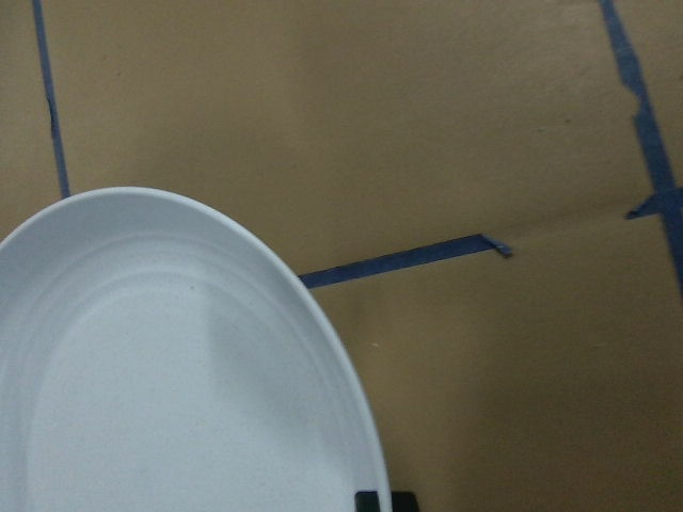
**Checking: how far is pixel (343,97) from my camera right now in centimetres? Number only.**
30.3

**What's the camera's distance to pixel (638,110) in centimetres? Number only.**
24.5

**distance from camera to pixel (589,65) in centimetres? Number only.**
25.3

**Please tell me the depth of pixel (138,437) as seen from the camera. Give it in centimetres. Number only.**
19.4

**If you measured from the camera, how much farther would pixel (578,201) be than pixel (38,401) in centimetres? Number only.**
4.2

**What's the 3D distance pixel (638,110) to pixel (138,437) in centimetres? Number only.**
27.4

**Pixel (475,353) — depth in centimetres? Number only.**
27.3

